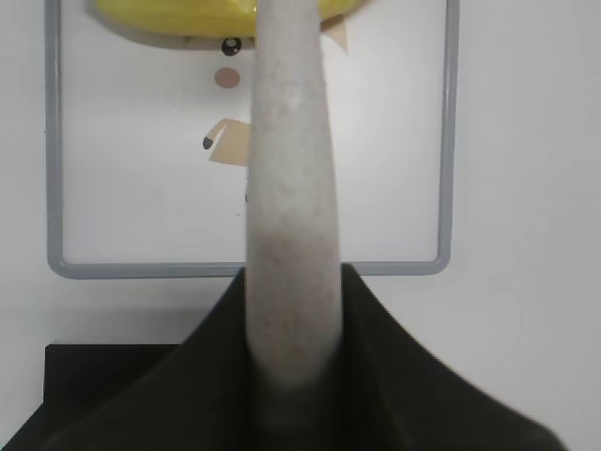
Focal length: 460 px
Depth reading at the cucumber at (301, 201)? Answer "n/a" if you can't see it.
n/a
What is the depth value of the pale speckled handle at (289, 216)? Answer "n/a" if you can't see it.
8.1cm
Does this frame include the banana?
yes
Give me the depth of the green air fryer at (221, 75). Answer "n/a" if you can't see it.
n/a
